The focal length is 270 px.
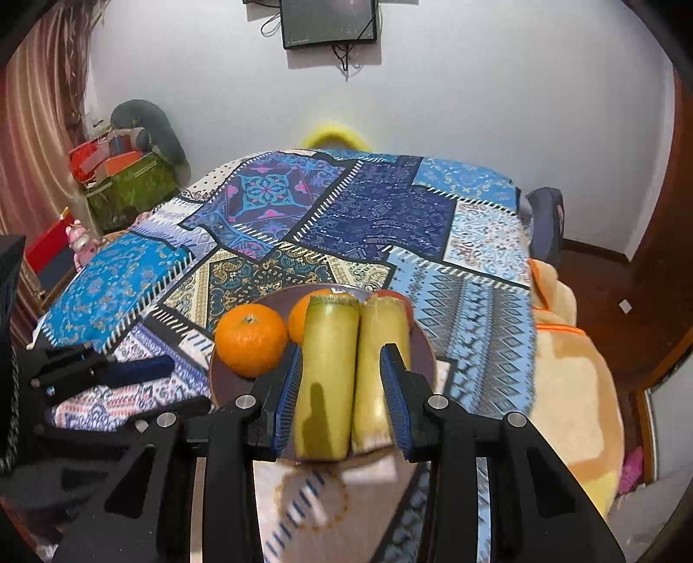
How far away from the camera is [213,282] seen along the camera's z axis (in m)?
0.311

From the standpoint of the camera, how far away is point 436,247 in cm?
33.4

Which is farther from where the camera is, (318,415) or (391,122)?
(391,122)

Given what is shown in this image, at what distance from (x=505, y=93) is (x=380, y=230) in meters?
1.104

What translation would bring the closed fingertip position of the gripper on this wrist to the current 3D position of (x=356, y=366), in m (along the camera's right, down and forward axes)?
(0.011, 0.016, 0.042)

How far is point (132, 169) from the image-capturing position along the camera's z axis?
997 mm

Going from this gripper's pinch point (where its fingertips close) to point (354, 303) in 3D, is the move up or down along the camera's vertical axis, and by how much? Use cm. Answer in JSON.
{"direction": "up", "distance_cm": 2.6}

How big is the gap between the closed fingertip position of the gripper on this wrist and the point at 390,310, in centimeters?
7.1

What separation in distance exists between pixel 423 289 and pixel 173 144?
1522mm

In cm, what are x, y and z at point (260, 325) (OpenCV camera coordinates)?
(-6.0, 3.0, 20.0)

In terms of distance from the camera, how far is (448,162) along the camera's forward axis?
44.0 cm

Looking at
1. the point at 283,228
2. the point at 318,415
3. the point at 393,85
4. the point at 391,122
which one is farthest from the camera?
the point at 391,122

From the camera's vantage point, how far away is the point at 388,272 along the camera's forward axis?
12.16 inches

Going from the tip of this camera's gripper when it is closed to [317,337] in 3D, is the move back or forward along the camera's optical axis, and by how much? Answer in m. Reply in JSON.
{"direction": "forward", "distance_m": 0.039}

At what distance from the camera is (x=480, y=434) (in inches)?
2.37

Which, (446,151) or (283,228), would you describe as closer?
(283,228)

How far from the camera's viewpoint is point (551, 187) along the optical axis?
1.000 m

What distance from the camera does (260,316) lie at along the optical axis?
0.206 meters

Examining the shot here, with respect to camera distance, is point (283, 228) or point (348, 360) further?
point (283, 228)

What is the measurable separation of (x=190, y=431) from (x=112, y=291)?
33.8cm

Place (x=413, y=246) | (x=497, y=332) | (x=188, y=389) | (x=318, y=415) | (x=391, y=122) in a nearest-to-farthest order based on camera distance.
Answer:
(x=318, y=415)
(x=188, y=389)
(x=497, y=332)
(x=413, y=246)
(x=391, y=122)

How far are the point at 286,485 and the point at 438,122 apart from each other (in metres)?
1.285

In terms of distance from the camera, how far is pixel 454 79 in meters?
0.800

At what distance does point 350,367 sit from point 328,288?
5.29 inches

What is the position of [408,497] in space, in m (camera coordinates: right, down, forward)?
(0.050, 0.152, 0.144)

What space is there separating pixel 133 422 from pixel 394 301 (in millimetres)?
184

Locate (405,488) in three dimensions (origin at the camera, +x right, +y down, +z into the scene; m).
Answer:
(0.049, 0.146, 0.150)
